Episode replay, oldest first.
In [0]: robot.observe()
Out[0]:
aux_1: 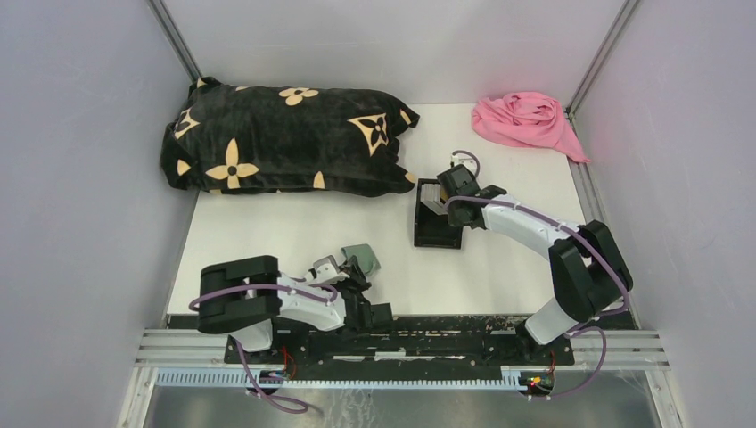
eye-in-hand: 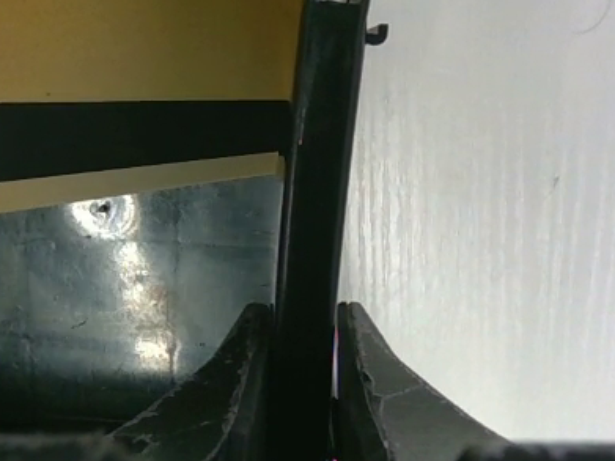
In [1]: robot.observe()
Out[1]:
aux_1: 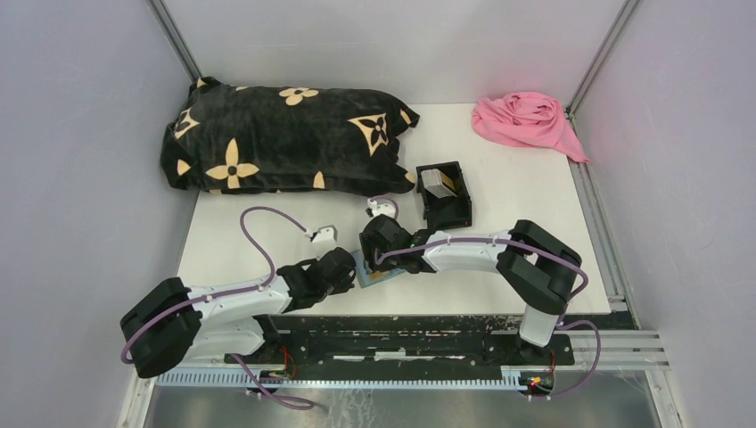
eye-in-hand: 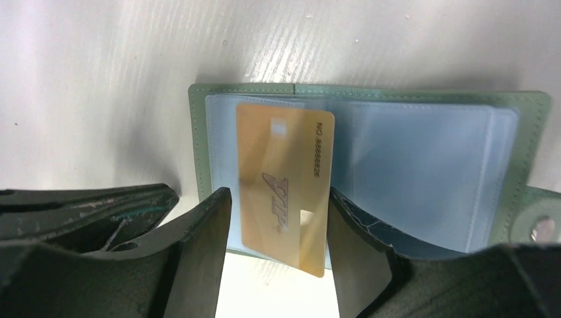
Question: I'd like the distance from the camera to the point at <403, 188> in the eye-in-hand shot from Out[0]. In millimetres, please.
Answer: 197 mm

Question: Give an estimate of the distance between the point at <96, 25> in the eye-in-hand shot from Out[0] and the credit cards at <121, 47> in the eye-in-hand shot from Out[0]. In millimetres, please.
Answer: 6 mm

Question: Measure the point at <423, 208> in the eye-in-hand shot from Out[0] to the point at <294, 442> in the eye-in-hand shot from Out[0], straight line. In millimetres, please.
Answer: 104 mm

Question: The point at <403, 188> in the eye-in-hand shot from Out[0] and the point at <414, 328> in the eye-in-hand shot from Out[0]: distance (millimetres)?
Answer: 44 mm

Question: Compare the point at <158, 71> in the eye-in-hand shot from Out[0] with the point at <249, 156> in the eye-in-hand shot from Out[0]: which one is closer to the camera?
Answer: the point at <158, 71> in the eye-in-hand shot from Out[0]

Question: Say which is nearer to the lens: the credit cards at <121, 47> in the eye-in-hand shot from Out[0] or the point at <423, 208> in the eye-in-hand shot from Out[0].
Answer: the credit cards at <121, 47> in the eye-in-hand shot from Out[0]

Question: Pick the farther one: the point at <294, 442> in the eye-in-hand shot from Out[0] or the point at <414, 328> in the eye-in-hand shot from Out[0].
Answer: the point at <414, 328> in the eye-in-hand shot from Out[0]

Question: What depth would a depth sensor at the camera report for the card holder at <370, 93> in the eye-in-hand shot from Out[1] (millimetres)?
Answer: 137 mm

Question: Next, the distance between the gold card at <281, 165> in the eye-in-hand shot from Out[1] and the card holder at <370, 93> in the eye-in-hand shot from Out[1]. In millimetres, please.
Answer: 55 mm

